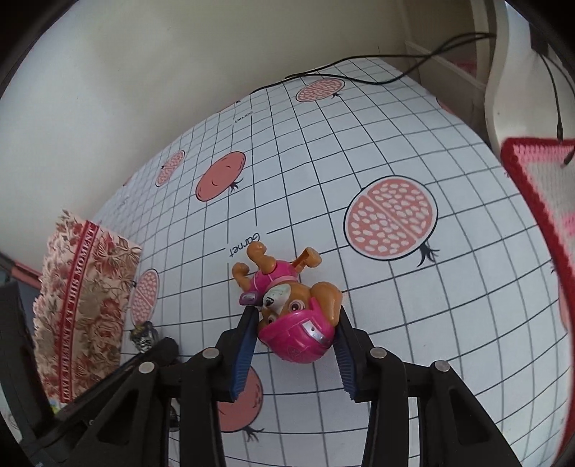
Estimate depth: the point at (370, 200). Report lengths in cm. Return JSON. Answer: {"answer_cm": 14.9}
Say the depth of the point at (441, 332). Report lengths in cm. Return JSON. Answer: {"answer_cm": 10.0}
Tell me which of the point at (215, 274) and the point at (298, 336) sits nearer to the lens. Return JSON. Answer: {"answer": "point at (298, 336)"}
